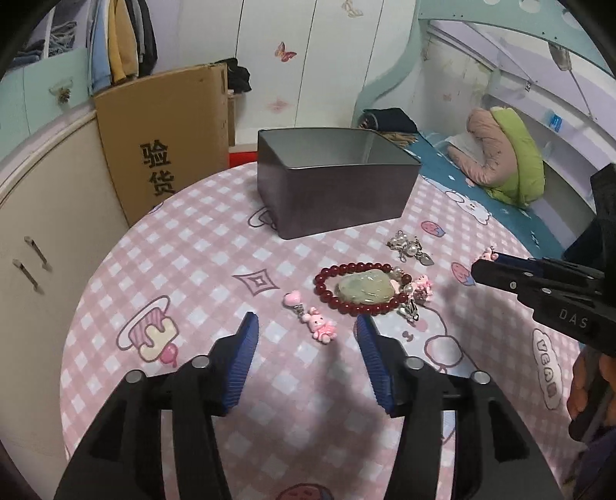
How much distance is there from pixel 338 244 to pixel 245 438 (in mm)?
170

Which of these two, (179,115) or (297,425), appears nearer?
(297,425)

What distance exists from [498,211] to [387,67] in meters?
1.13

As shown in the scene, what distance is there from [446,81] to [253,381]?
6.729 ft

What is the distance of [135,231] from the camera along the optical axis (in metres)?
0.19

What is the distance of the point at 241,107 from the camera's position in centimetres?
120.2

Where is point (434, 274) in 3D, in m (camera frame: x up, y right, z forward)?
(-0.015, 0.118, 0.203)

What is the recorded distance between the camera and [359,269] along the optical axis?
0.624ft

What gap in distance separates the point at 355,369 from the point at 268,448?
7.4cm

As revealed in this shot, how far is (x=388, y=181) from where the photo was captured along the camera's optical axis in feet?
0.67

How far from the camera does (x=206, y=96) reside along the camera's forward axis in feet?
1.80

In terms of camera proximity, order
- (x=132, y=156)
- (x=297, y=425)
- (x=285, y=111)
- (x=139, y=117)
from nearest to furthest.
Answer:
(x=297, y=425)
(x=139, y=117)
(x=132, y=156)
(x=285, y=111)

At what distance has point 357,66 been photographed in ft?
3.66

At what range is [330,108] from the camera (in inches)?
52.29

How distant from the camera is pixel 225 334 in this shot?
0.14 meters

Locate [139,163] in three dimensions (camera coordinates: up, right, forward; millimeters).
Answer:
(336, -601, 637)

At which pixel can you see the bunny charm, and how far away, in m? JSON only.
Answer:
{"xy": [321, 327], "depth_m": 0.156}

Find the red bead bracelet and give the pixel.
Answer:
(344,308)

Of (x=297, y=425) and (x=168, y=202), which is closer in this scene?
(x=297, y=425)
